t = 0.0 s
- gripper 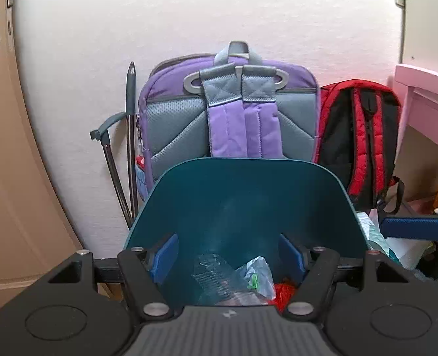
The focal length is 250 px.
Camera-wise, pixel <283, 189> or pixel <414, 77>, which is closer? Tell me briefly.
Should be pixel <283, 189>.
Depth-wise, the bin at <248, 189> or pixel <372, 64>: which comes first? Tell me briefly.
The closer one is the bin at <248, 189>.
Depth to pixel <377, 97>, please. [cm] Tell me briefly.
49.8 centimeters from the camera.
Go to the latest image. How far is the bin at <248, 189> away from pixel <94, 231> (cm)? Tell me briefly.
Best guess: 60.2 centimeters.
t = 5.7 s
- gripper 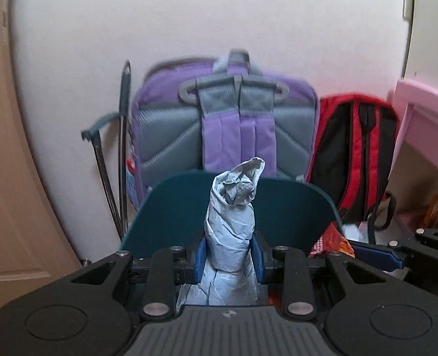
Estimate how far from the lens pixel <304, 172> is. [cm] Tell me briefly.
About 43.8 centimeters from the camera.
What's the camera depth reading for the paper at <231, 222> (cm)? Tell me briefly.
I'd estimate 12.7 centimeters.
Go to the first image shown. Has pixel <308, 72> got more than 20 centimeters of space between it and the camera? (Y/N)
Y
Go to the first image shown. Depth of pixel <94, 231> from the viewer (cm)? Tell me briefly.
Pixel <94, 231> sits about 72.2 centimeters away.
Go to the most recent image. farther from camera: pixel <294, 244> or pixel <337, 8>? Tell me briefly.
That would be pixel <337, 8>.
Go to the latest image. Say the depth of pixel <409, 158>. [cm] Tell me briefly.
67.8 centimeters.
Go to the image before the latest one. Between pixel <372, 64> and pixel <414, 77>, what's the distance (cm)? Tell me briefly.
Looks like 12.5 centimeters.
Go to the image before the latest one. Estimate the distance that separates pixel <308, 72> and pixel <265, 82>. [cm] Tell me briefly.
Close to 8.0 centimeters.
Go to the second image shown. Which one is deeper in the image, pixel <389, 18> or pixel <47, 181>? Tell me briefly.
That would be pixel <47, 181>.
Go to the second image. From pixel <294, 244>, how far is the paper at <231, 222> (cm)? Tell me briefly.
Somewhere around 25.9 centimeters.
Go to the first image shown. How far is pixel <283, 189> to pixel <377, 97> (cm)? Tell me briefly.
Straight line: 40.0 centimeters.
